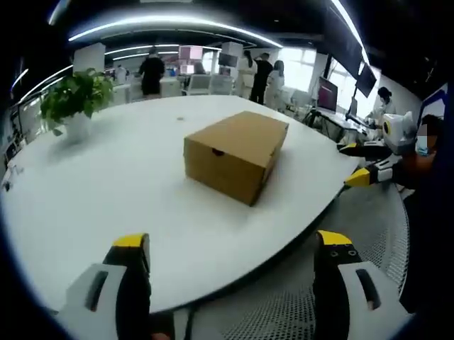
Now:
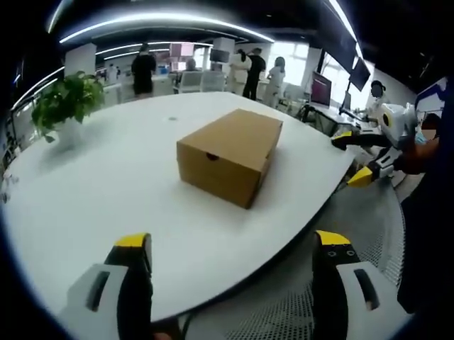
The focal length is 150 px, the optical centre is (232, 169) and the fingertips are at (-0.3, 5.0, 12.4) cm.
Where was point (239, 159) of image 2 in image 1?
[244, 155]
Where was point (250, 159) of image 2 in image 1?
[255, 156]
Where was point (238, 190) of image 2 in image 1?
[243, 187]
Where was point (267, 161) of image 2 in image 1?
[271, 158]
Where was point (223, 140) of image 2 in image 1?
[230, 138]
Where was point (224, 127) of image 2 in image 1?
[231, 126]
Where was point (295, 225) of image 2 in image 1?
[298, 225]
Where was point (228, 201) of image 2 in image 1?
[232, 198]
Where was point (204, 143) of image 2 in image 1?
[211, 140]
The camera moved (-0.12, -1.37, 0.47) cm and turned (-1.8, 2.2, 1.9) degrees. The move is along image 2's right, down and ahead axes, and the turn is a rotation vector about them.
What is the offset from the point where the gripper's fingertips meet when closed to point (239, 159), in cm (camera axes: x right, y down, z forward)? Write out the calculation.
Match in image 1: (244, 155)
Lens distortion: small
Without the rotation = (244, 155) rotated by (1.8, -2.2, -1.9) degrees = (238, 150)
Disparity in y = 150 - 159 = -9 px, too small to triangulate
Depth ≈ 23.2 cm
Right of the camera = (x - centre x) * depth / focal length = (239 - 232) * 23.2 / 150 = 1.1 cm
Down from the camera = (y - centre y) * depth / focal length = (159 - 169) * 23.2 / 150 = -1.5 cm
Offset = (right, down, depth) - fingertips = (1.1, -1.5, 23.2) - (-0.3, 5.0, 12.4) = (1.4, -6.5, 10.8) cm
Between the fingers? no
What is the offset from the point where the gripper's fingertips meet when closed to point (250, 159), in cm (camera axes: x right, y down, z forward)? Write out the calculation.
Match in image 1: (255, 156)
Lens distortion: small
Without the rotation = (255, 156) rotated by (1.8, -2.2, -1.9) degrees = (249, 151)
Disparity in y = 151 - 159 = -8 px, too small to triangulate
Depth ≈ 23.5 cm
Right of the camera = (x - centre x) * depth / focal length = (250 - 232) * 23.5 / 150 = 2.8 cm
Down from the camera = (y - centre y) * depth / focal length = (159 - 169) * 23.5 / 150 = -1.6 cm
Offset = (right, down, depth) - fingertips = (2.8, -1.6, 23.5) - (-0.3, 5.0, 12.4) = (3.1, -6.6, 11.1) cm
Between the fingers? no
